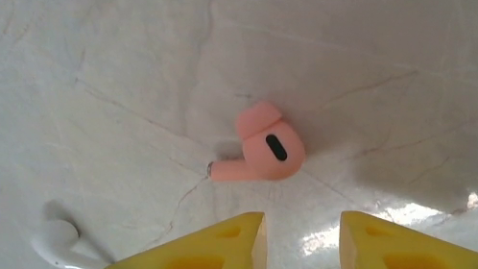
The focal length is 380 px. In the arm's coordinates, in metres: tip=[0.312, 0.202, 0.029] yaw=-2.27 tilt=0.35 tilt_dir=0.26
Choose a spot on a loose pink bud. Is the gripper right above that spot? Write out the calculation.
Loose pink bud: at (260, 151)
Where the gripper would land: (319, 194)
Gap right in the image ≈ -0.014 m
Gap up in the image ≈ 0.016 m
Image right, in the arm's axes = (cos(yaw), sin(yaw)) = (cos(-2.27), sin(-2.27)) = (-0.644, -0.765)
Image up, in the arm's axes = (-sin(yaw), cos(yaw)) = (0.765, -0.644)
Move = gap right * image right + gap up * image up = -0.014 * (-0.644, -0.765) + 0.016 * (0.765, -0.644) = (0.021, 0.000) m
Target = tip + move = (0.312, 0.202) + (0.021, 0.000) = (0.333, 0.202) m
Length of the move = sqrt(0.021^2 + 0.000^2) = 0.021 m
Lined up (within 0.02 m)? 0.021 >= 0.02, so no
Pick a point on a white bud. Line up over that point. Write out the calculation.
White bud: at (59, 243)
Where the gripper would land: (319, 194)
Gap right in the image ≈ -0.099 m
Gap up in the image ≈ -0.033 m
Image right, in the arm's axes = (cos(yaw), sin(yaw)) = (cos(-2.27), sin(-2.27)) = (-0.644, -0.765)
Image up, in the arm's axes = (-sin(yaw), cos(yaw)) = (0.765, -0.644)
Move = gap right * image right + gap up * image up = -0.099 * (-0.644, -0.765) + (-0.033) * (0.765, -0.644) = (0.039, 0.097) m
Target = tip + move = (0.312, 0.202) + (0.039, 0.097) = (0.351, 0.299) m
Length of the move = sqrt(0.039^2 + 0.097^2) = 0.105 m
Already lined up (within 0.02 m)? 0.105 >= 0.02, so no
